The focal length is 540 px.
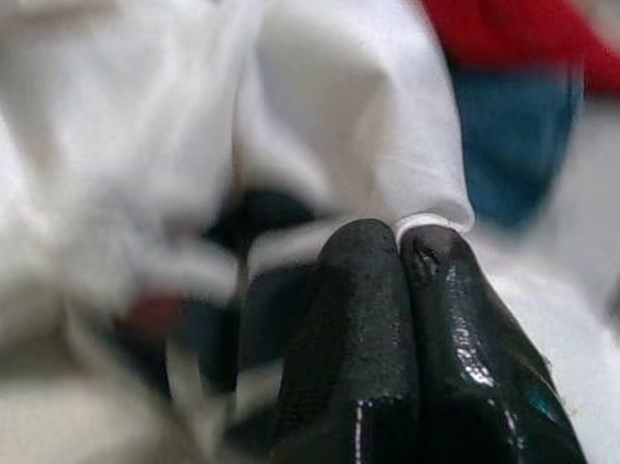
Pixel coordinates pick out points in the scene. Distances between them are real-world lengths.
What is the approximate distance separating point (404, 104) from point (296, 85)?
26 mm

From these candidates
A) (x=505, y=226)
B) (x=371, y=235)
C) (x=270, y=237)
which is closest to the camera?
(x=371, y=235)

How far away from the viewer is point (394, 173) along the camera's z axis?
106mm

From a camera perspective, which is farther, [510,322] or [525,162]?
[525,162]

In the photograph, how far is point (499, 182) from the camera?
249mm

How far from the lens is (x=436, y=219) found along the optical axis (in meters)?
0.102

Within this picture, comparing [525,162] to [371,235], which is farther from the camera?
[525,162]

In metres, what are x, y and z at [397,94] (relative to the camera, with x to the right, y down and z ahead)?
(0.018, -0.028, 0.110)

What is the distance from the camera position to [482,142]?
27.2 centimetres

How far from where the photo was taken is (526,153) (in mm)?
268

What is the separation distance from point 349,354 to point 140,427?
0.076 meters

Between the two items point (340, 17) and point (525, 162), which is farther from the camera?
point (525, 162)

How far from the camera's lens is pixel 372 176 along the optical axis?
108 millimetres

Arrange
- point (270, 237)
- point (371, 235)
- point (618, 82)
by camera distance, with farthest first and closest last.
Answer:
point (618, 82)
point (270, 237)
point (371, 235)

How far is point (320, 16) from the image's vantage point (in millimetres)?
119

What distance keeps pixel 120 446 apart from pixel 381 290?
7.8cm

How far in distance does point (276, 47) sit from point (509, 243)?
0.474 feet

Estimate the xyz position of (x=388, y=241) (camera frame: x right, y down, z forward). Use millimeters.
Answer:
(12, 2, 83)

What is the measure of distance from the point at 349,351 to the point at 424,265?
0.068ft

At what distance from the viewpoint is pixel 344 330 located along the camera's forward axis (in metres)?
0.063

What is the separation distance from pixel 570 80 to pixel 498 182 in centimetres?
10.2

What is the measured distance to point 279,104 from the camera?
120 mm

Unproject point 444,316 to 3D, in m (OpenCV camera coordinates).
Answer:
(0.017, 0.010, 0.066)
